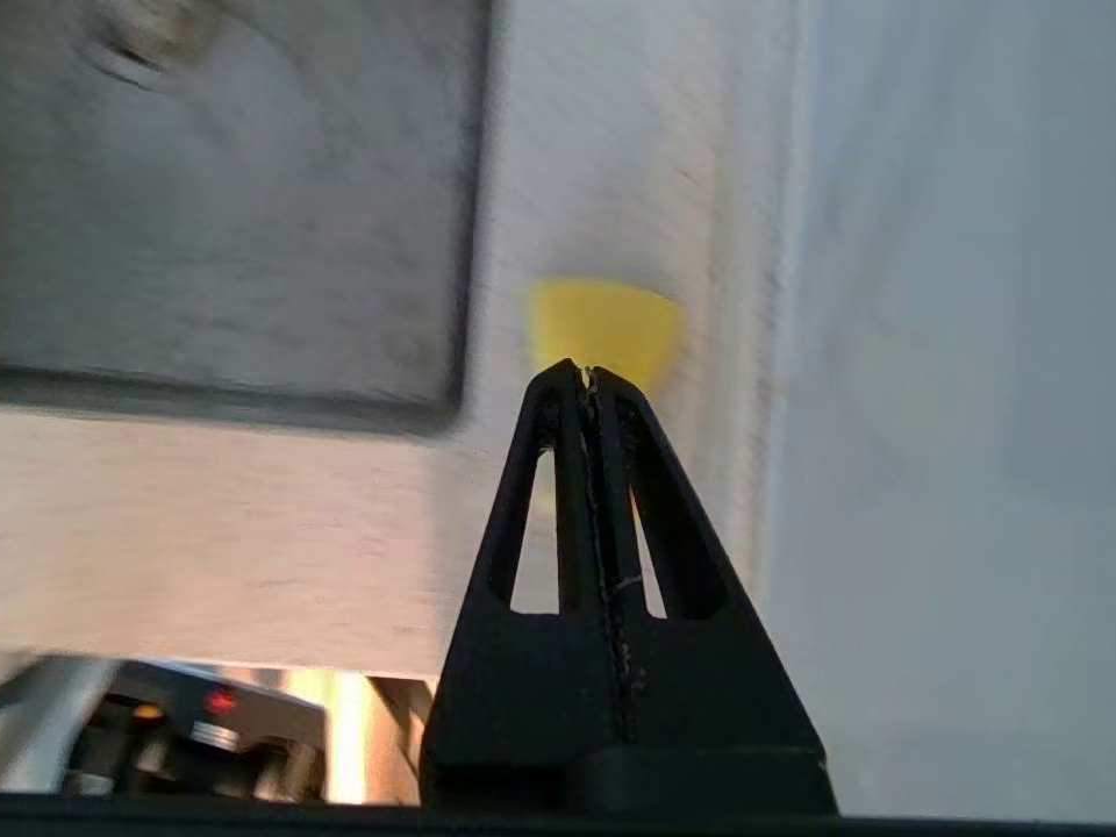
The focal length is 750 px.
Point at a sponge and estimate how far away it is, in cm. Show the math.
Position in the image: (607, 329)
Edges: (528, 312), (681, 353)
Size in pixels = √((681 - 528)² + (353 - 312)²) = 158 px
Physical size ≈ 6.8 cm
Distance from the camera = focal length × physical size / size in pixels = 750 × 6.8 / 158 = 32.3 cm
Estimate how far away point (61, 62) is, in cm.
53.4
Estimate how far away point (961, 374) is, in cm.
30.6
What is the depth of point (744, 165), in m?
0.318
